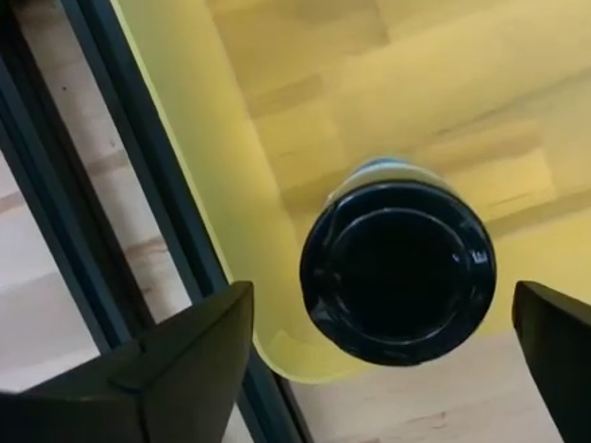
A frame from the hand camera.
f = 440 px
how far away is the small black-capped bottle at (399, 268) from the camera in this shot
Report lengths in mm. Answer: 93 millimetres
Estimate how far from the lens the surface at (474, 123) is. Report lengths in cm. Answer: 18.1 centimetres
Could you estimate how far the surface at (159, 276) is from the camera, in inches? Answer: 8.9 inches
